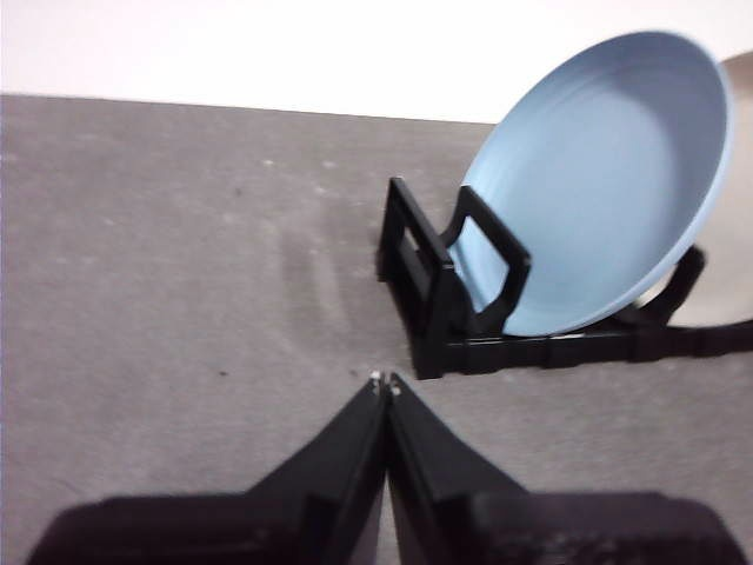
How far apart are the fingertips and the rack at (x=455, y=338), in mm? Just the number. 191
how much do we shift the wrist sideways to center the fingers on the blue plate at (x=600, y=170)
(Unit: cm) right: 14
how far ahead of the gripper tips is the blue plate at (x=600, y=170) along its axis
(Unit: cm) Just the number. 24
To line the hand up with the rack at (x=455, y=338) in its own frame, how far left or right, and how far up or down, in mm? right: 42 / down: 71
